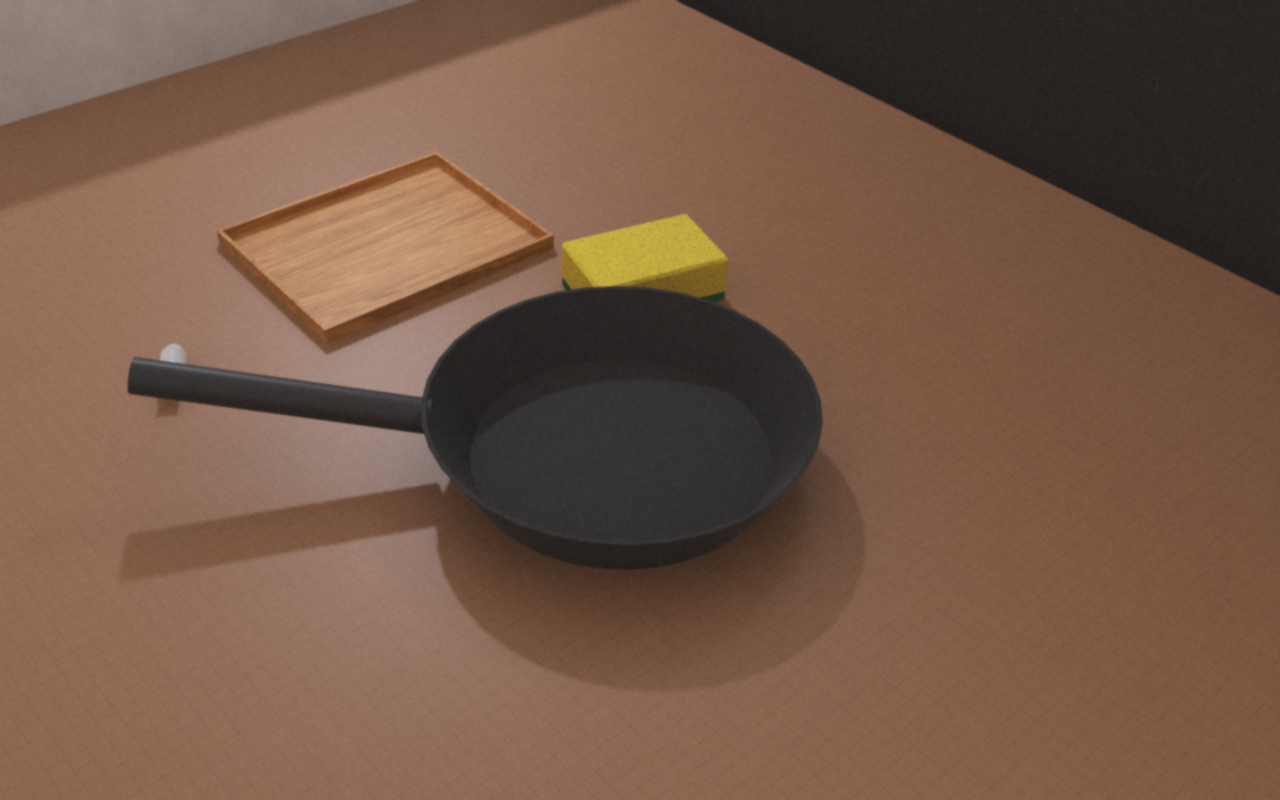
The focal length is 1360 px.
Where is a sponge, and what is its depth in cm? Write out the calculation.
Position in the image: (648, 259)
Edges: (562, 246), (727, 260)
Apparent span = sqrt((727 - 562)^2 + (260 - 246)^2) = 166 px
Real span: about 11.7 cm
Distance = focal length * real span / apparent span = 1360 * 11.7 / 166 = 95.9 cm
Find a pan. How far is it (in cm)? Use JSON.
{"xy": [582, 420], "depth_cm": 86.5}
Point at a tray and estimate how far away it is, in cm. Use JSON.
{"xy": [383, 244], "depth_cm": 101.4}
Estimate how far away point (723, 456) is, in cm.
84.3
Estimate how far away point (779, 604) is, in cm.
75.6
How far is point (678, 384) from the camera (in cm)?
89.6
